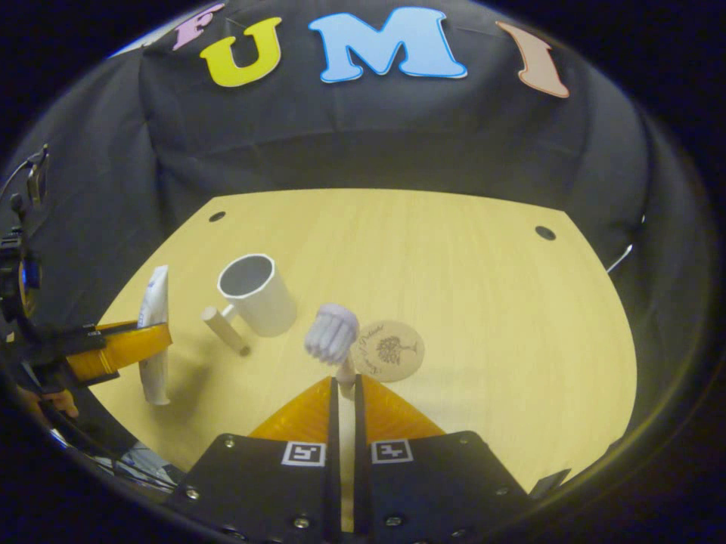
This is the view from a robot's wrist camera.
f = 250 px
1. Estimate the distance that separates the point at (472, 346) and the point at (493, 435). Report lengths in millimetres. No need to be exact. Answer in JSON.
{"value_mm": 137}
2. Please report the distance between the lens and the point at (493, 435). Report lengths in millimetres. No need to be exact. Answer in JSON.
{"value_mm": 183}
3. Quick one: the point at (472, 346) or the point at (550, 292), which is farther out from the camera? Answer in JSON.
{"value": "point at (550, 292)"}
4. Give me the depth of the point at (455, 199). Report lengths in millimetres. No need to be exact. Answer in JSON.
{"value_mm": 583}
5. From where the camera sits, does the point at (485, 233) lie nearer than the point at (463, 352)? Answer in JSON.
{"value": false}
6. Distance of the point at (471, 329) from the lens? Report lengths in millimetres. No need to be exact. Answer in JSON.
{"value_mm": 297}
